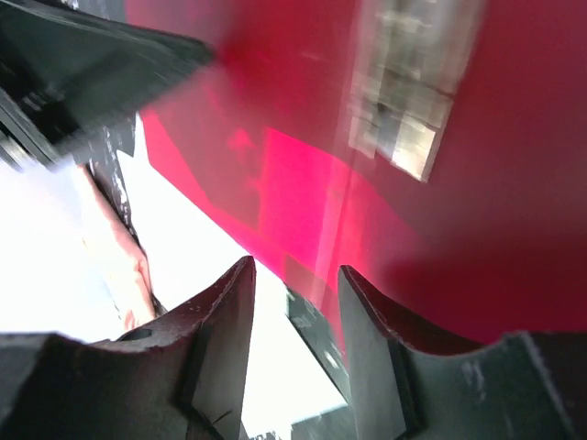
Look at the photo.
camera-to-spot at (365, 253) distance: 171 mm
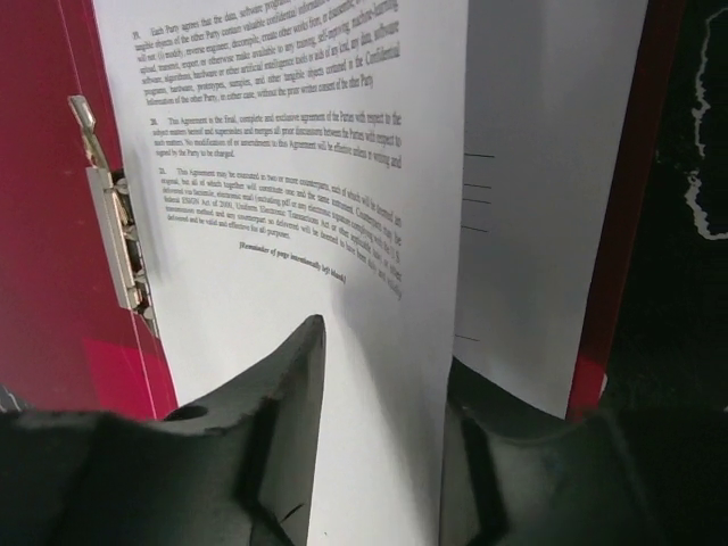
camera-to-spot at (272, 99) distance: 161 mm
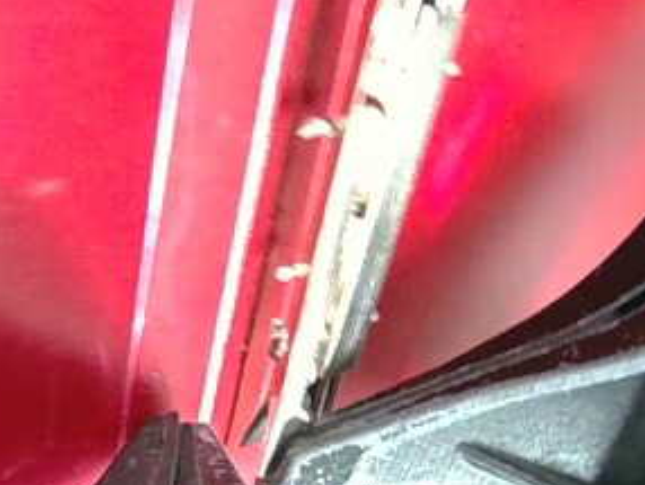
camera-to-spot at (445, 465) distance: 162 mm
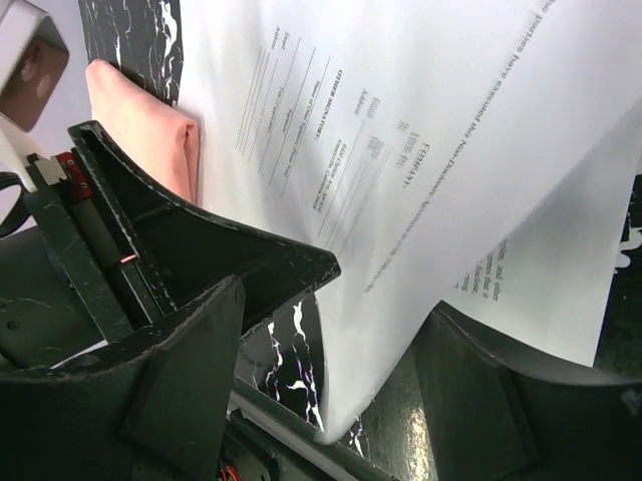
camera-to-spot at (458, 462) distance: 93 mm
